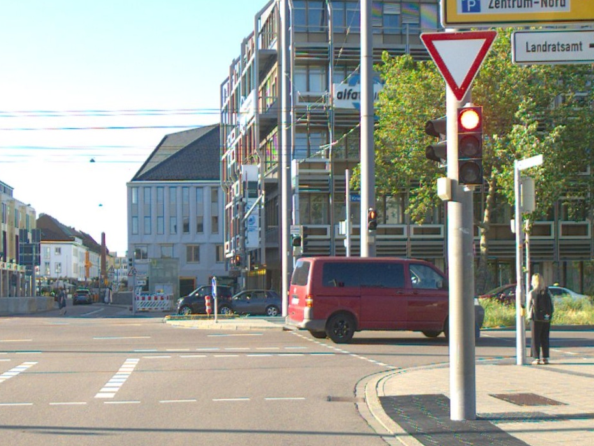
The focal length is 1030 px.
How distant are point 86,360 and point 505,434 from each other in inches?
440

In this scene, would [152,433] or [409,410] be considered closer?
[152,433]

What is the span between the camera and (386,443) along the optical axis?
31.7 feet

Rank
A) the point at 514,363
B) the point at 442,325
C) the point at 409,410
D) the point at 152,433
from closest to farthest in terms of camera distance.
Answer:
the point at 152,433
the point at 409,410
the point at 514,363
the point at 442,325

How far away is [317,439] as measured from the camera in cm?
985

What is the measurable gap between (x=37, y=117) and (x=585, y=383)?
23.3 metres

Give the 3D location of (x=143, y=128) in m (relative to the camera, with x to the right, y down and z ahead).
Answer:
(-5.54, -3.23, 36.98)

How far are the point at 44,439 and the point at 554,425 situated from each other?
5.14 meters

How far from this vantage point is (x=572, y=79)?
195 feet

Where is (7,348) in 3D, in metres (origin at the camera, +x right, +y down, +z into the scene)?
(-6.57, 2.69, 22.95)

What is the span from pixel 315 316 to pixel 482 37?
13.6 meters

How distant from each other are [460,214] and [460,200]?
0.85 meters

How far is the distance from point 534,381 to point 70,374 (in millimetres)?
7353

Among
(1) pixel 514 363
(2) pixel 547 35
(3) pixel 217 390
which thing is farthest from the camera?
(1) pixel 514 363

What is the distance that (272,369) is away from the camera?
17.6m

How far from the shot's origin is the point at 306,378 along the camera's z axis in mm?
15899

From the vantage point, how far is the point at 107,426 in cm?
1060

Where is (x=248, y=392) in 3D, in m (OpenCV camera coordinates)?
(-0.65, 2.18, 13.85)

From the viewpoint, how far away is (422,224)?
6727cm

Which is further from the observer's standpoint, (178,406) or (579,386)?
(579,386)

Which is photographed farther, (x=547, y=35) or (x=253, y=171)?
(x=253, y=171)

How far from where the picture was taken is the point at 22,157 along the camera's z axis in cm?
3611

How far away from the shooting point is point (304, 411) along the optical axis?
11918 mm
